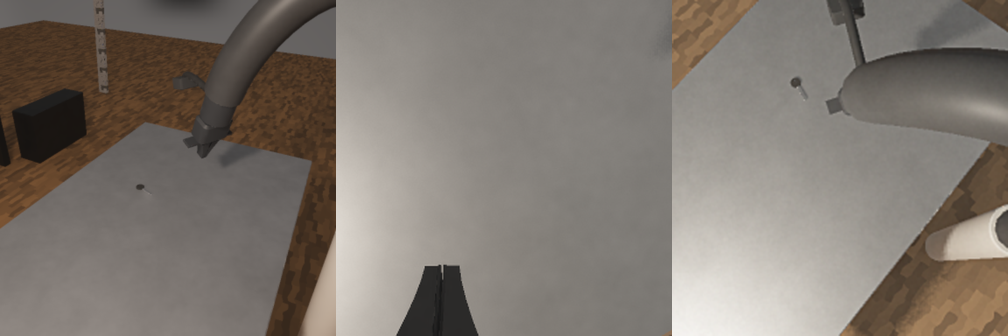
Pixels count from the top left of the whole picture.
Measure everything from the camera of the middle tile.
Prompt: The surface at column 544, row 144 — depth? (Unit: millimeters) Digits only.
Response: 254

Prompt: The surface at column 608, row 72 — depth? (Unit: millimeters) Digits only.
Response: 248

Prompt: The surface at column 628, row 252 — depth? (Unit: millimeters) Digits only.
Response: 288

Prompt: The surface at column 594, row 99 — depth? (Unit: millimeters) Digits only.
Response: 252

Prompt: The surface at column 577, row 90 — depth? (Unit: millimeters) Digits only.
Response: 248

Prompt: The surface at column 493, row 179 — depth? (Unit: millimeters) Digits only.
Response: 255

